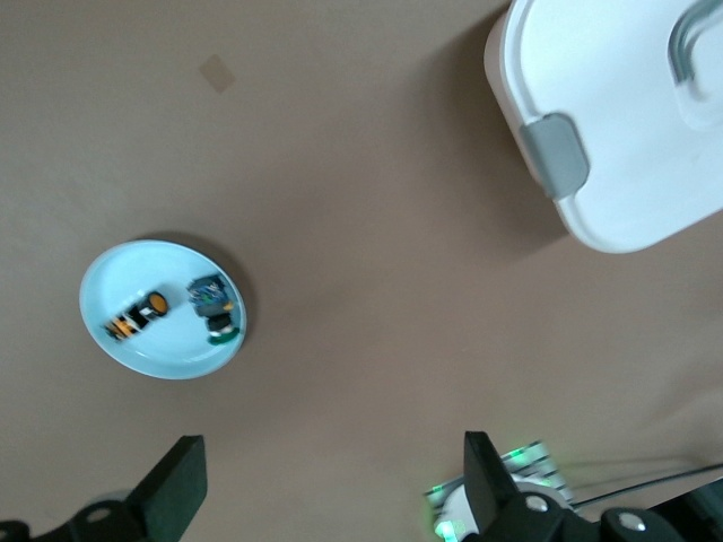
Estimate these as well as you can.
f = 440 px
Q: Give me the fingertip distance to the orange switch at x=138, y=320. In centimetres, please.
A: 41.4
